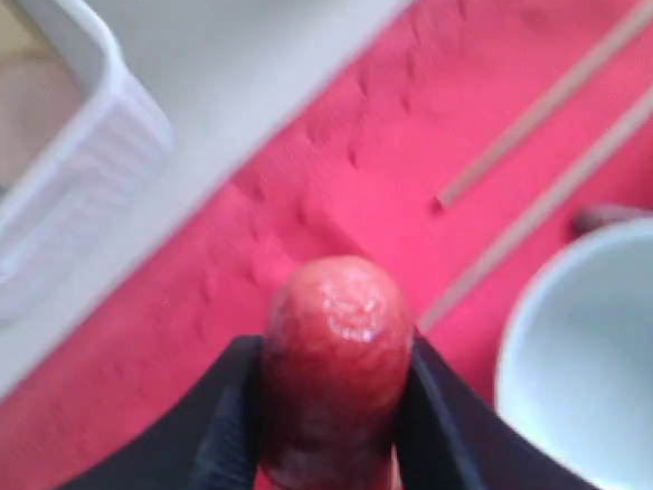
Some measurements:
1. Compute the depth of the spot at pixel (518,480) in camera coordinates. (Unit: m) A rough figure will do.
0.07 m
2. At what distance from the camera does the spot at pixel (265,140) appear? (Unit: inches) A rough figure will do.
11 in
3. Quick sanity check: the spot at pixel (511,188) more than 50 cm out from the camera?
no
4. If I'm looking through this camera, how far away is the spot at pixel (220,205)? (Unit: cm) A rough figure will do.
27 cm
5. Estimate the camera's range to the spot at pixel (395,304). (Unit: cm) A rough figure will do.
10 cm
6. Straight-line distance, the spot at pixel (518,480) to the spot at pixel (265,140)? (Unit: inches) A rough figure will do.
9 in
